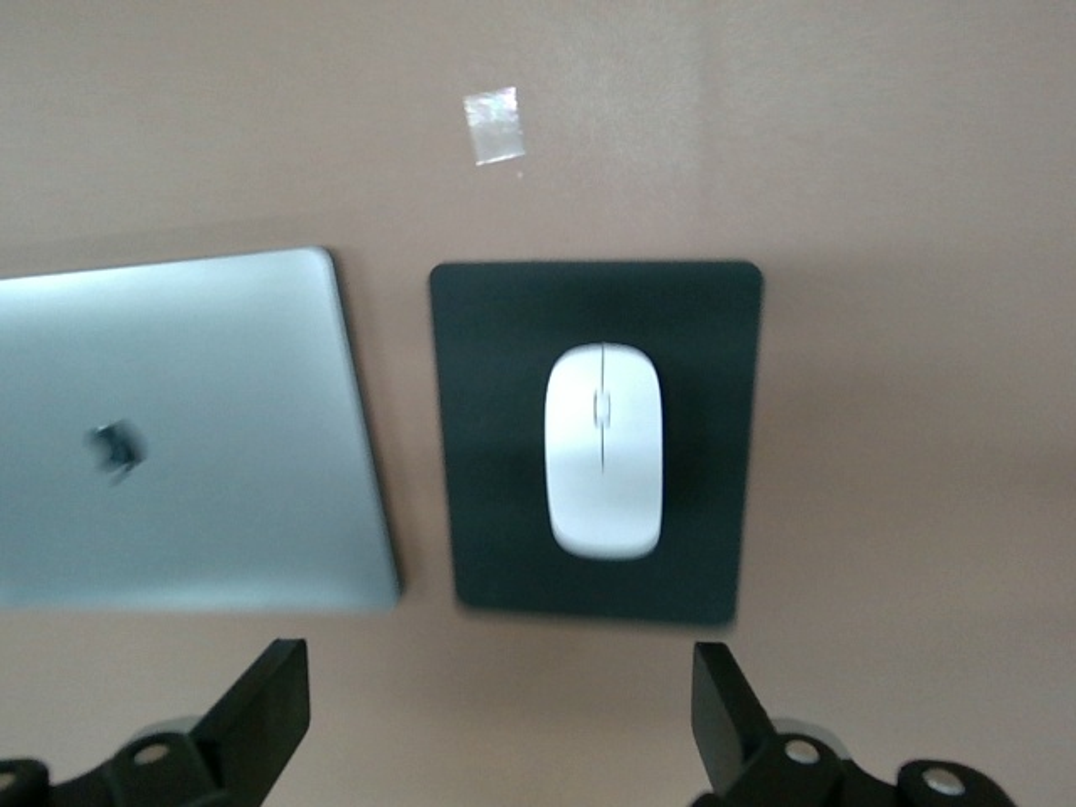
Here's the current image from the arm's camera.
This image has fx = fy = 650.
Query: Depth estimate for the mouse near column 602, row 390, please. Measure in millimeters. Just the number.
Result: 326
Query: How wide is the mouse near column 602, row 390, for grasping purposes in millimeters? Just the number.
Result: 60
